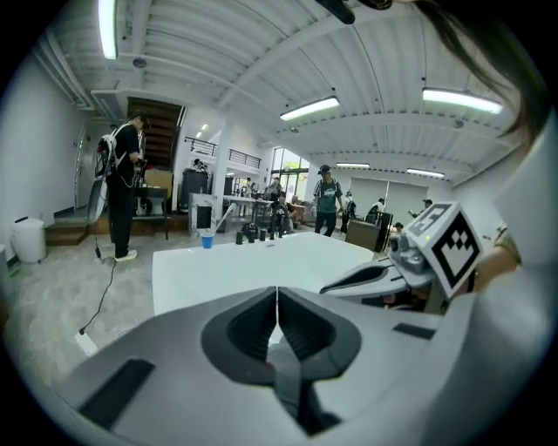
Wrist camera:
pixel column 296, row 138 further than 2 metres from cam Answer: Yes.
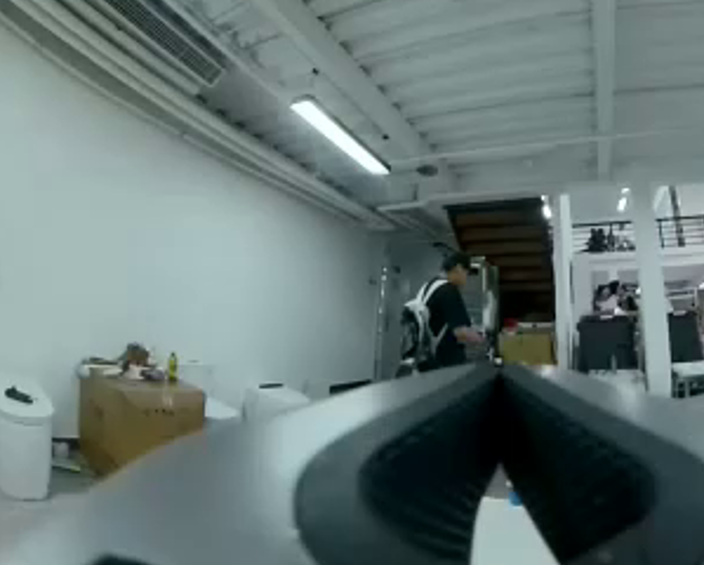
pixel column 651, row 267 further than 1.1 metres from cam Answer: Yes.
